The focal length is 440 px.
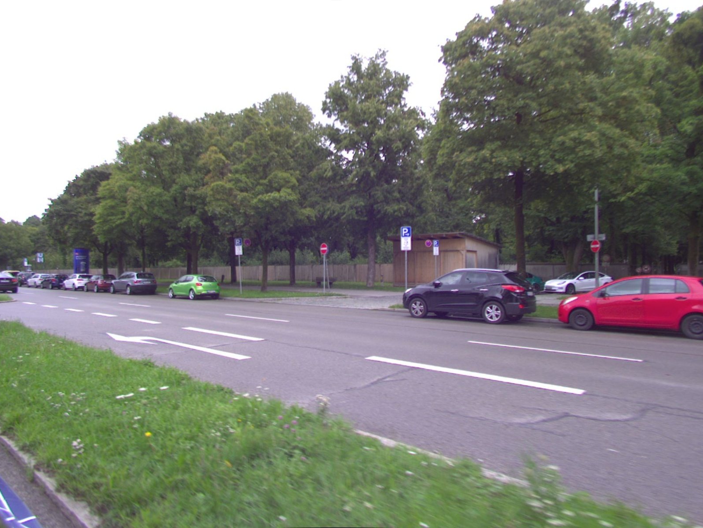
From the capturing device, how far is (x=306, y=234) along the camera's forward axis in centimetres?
3500

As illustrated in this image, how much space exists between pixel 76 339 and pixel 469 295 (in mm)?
10609

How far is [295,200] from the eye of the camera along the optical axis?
25.1m

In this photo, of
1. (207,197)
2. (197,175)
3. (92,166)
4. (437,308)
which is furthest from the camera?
(92,166)

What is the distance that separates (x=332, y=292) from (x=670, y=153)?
1994cm

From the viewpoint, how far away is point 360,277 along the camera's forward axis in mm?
44363

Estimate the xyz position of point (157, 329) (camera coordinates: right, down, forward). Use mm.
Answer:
(-5008, 1627, 11133)

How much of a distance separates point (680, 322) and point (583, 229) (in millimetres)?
26608

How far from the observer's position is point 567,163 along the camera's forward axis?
48.9 ft

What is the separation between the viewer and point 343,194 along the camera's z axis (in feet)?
98.8

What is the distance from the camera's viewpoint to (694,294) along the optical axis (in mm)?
10612

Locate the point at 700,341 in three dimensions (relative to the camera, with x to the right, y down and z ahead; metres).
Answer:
(7.89, 1.71, 10.16)

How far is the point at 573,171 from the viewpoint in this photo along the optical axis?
13.3m

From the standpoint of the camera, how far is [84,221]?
37748 millimetres

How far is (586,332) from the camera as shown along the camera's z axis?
37.5ft

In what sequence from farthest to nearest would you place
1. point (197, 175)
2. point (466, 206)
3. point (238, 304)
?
point (466, 206) > point (197, 175) > point (238, 304)

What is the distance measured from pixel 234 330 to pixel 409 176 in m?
20.3

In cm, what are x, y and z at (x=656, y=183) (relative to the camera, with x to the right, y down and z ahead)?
(1377, -352, 2019)

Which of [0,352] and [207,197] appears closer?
[0,352]

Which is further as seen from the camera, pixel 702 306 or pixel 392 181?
pixel 392 181

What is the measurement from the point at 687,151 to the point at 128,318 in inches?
1017

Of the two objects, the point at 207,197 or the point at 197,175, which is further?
the point at 197,175

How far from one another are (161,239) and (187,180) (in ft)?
36.6
